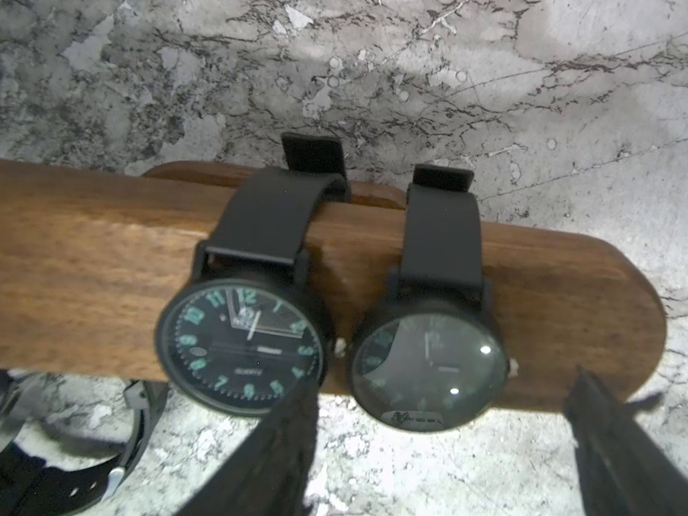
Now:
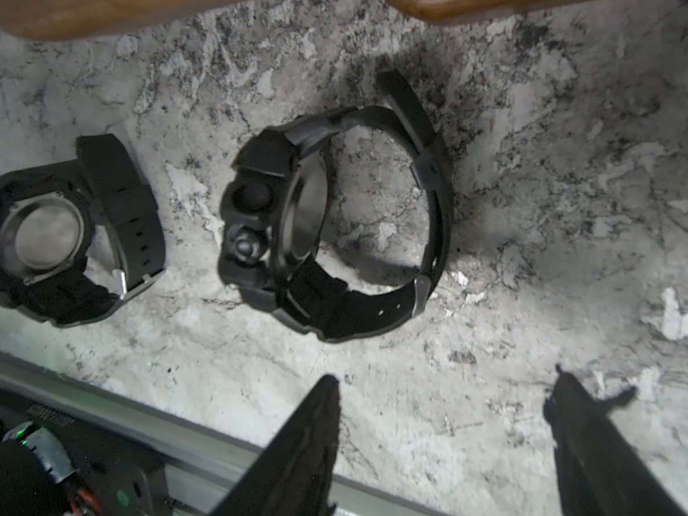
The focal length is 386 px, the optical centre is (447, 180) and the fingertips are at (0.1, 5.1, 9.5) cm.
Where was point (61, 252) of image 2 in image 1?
out of view
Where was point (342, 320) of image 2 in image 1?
[28, 504]
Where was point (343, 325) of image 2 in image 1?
[28, 510]
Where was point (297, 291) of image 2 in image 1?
out of view
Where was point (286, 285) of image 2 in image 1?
out of view
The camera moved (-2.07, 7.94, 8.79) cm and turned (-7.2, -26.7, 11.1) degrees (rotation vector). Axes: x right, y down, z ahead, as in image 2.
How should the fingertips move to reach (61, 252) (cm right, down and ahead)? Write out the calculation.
Match in image 1: out of view, so can't triangulate
Estimated depth ≈ 19.5 cm
Right of the camera ≈ -19.5 cm
Down from the camera ≈ 3.4 cm
Offset = (right, down, depth) − fingertips = (-19.5, 3.4, 19.5) − (0.1, 5.1, 9.5) = (-19.6, -1.7, 10.0) cm
Would the fingertips close on that exact spot? no
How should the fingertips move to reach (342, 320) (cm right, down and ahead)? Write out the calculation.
Match in image 1: (28, 504)
Lens distortion: small, but non-square pixels can throw off triangulation
Estimated depth ≈ 13.4 cm
Right of the camera ≈ -3.6 cm
Down from the camera ≈ 4.5 cm
Offset = (right, down, depth) − fingertips = (-3.6, 4.5, 13.4) − (0.1, 5.1, 9.5) = (-3.7, -0.6, 3.9) cm
Would the fingertips close on that exact spot? no
